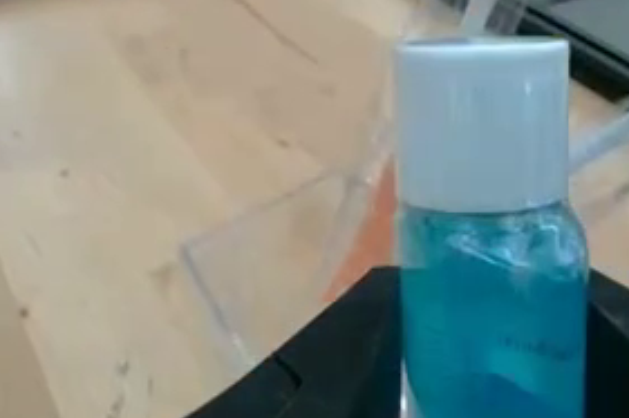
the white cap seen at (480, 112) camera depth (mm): 86
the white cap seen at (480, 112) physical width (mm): 21
